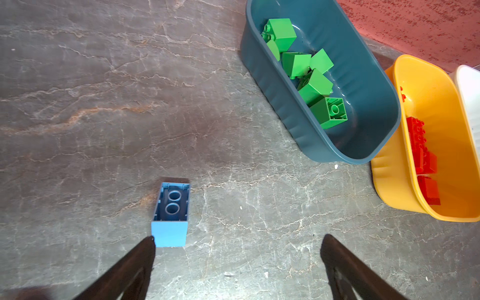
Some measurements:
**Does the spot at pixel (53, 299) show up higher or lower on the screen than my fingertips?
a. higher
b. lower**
b

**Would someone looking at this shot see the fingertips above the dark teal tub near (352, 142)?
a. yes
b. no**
b

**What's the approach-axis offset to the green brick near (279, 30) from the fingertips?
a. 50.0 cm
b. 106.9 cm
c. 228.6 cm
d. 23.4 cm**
d

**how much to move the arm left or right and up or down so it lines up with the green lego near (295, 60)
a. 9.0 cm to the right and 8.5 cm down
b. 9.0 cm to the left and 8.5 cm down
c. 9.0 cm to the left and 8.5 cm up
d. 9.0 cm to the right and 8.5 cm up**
d

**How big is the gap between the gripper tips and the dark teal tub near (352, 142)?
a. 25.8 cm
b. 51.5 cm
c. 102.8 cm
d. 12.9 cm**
a

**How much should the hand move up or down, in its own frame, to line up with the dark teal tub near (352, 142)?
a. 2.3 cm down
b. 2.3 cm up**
a

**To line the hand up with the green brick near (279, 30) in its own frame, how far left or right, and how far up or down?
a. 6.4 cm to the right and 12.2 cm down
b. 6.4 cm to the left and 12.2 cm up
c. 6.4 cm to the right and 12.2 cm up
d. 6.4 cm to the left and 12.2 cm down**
c

